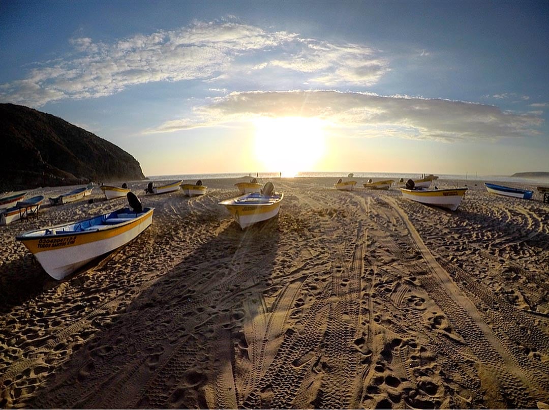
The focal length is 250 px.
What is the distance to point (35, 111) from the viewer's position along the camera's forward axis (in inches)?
2362

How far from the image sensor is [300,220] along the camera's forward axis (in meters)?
13.4

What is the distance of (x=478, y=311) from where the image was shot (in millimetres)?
5176

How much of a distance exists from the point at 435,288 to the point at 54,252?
987cm

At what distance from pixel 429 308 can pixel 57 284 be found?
30.4 ft

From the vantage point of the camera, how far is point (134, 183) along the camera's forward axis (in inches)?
1772

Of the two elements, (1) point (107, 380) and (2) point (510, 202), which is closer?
(1) point (107, 380)

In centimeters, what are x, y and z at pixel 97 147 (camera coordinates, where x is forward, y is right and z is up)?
(6147, -4323, 1412)

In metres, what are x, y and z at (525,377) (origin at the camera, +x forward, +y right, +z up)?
(3.55, 3.55, -2.44)

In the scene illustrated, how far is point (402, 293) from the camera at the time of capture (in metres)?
5.85

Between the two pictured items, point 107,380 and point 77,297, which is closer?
point 107,380

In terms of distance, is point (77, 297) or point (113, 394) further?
point (77, 297)

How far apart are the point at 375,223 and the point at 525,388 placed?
9.11m

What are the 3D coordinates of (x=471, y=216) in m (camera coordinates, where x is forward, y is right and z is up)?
(13.31, 10.44, -0.63)

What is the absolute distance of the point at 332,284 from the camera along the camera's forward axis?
6.37 m

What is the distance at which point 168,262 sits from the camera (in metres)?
8.17

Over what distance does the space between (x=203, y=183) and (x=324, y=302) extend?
38440 millimetres

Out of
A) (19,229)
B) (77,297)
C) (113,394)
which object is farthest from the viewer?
(19,229)

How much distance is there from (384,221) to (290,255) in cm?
660

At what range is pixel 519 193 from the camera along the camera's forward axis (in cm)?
2092

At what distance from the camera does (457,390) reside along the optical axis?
3.36 metres

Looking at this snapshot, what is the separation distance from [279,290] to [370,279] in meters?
2.48

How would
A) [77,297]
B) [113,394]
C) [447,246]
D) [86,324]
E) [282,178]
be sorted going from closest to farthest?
1. [113,394]
2. [86,324]
3. [77,297]
4. [447,246]
5. [282,178]
